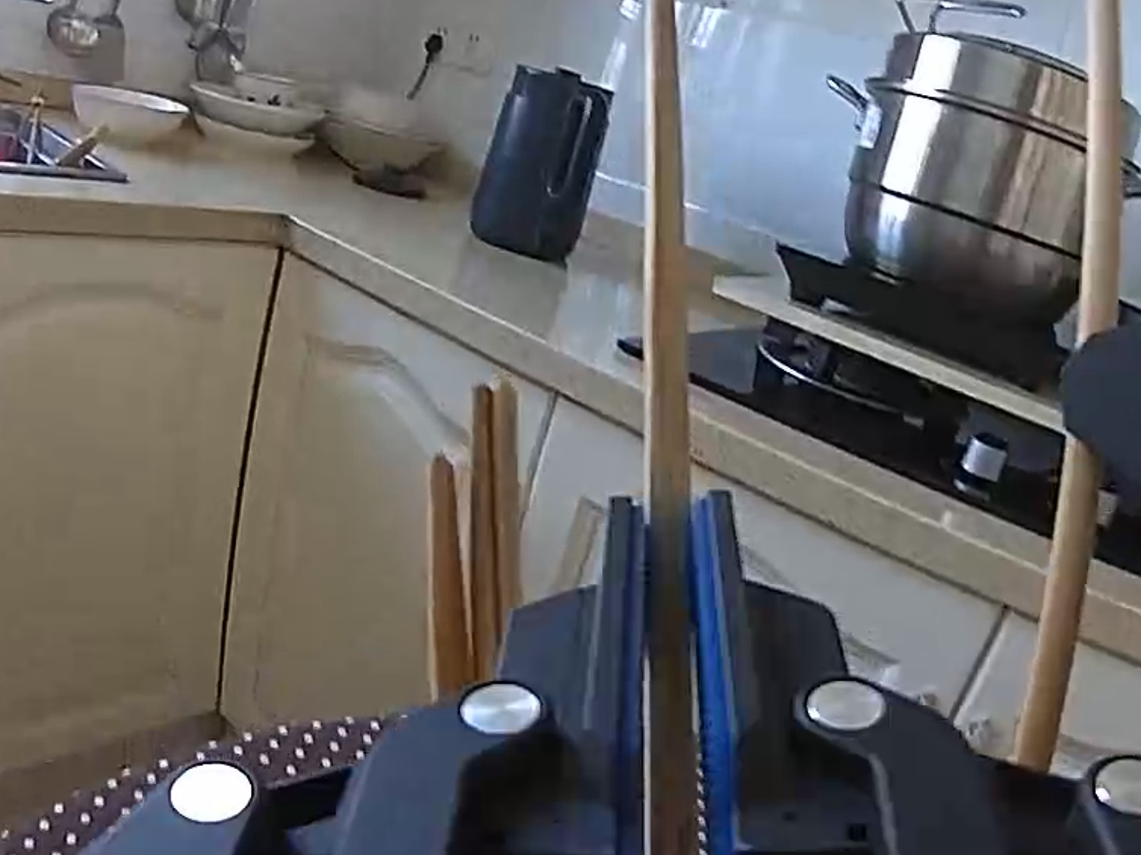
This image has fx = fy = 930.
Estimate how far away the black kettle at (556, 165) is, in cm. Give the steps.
Physical span ≈ 12.8 cm
Endpoints: (491, 146), (594, 176)
Span in pixels = √((594 − 491)² + (176 − 146)²) = 107 px
Depth = focal length × physical span / span in pixels = 930 × 12.8 / 107 = 111.3 cm
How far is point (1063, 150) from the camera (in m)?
0.751
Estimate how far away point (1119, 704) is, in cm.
52.4
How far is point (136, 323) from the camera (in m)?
0.806
